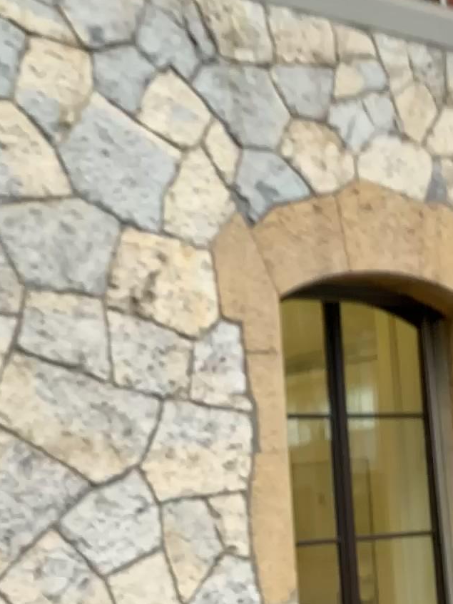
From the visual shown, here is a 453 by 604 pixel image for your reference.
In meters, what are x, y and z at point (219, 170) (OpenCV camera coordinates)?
(-0.03, -0.57, 5.05)

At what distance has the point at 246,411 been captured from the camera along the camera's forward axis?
491 centimetres

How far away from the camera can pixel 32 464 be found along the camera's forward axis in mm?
4299

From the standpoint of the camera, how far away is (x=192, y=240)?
4913 mm

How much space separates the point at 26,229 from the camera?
4443 millimetres

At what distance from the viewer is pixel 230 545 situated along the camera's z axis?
4767 millimetres

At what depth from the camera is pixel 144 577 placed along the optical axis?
14.8ft

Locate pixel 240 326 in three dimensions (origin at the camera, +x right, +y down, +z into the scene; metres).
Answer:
(0.06, 0.11, 4.98)

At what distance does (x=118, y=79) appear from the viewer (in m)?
4.82

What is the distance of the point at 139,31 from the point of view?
16.2ft

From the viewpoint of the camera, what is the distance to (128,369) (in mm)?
4615
